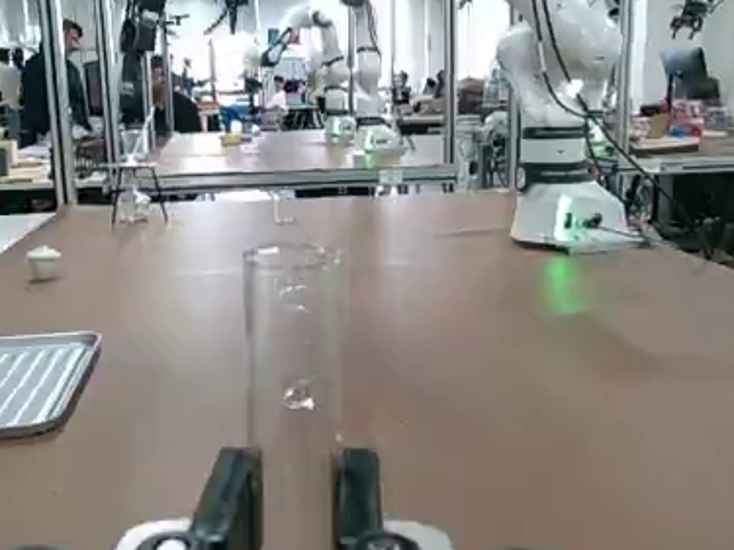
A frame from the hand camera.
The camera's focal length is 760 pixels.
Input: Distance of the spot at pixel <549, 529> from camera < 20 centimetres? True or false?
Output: false
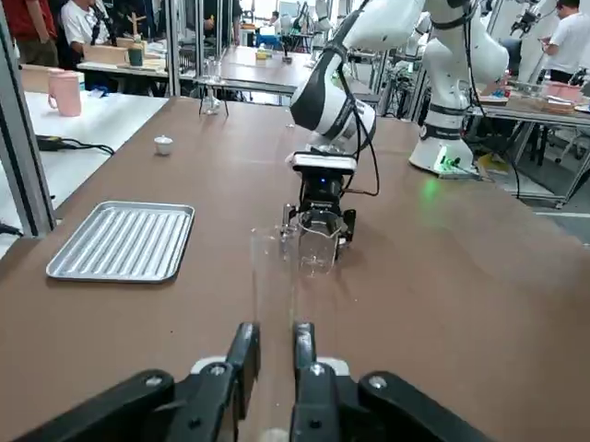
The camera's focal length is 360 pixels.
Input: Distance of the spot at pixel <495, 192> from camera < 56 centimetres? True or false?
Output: false
